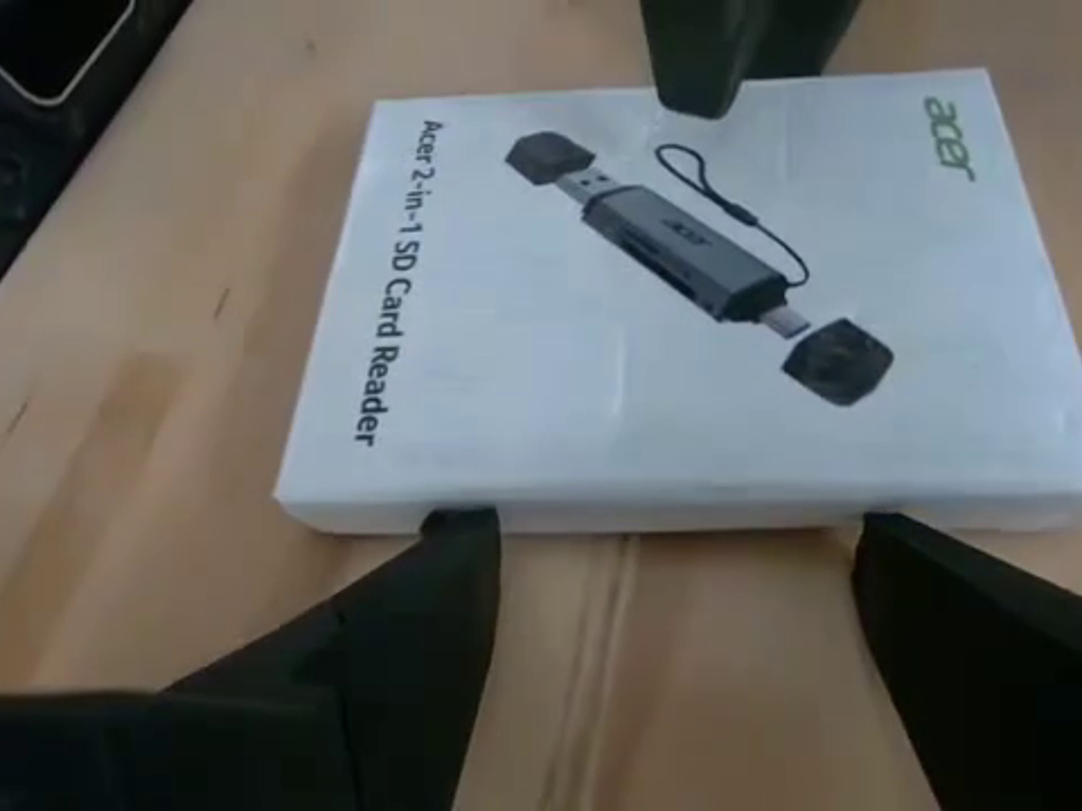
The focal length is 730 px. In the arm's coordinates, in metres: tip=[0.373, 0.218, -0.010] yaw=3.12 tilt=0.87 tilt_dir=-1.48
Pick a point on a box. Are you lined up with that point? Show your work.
Box: at (672, 501)
Spot straight below the gripper: (688, 530)
Gap right in the picture ~ -0.001 m
Gap up in the picture ~ 0.001 m
Picture right, in the arm's axes = (cos(yaw), sin(yaw)) = (cos(3.12), sin(3.12)) = (-1.000, 0.022)
Picture up, in the arm's axes = (-sin(yaw), cos(yaw)) = (-0.022, -1.000)
Move = gap right * picture right + gap up * picture up = -0.001 * (-1.000, 0.022) + 0.001 * (-0.022, -1.000) = (0.001, -0.001) m
New position = tip + move = (0.373, 0.218) + (0.001, -0.001) = (0.374, 0.217) m
Length of the move = sqrt(0.001**2 + (-0.001)**2) = 0.001 m
Lined up (within 0.02 m)? 0.001 < 0.02, so yes
